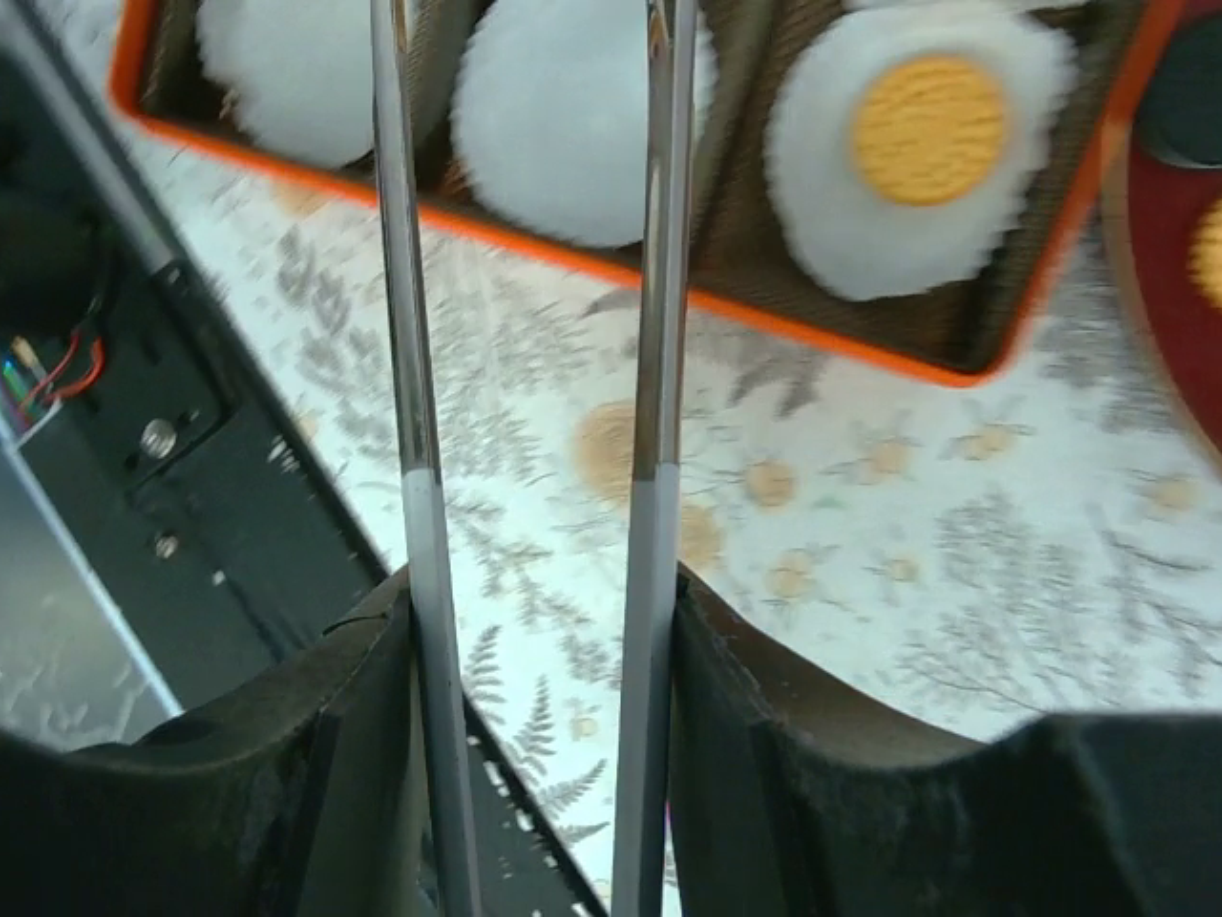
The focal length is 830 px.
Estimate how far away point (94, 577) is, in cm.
39.0
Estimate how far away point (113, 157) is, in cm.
36.1
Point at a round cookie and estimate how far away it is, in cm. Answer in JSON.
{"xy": [928, 119], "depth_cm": 27.3}
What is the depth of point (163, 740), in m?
0.068
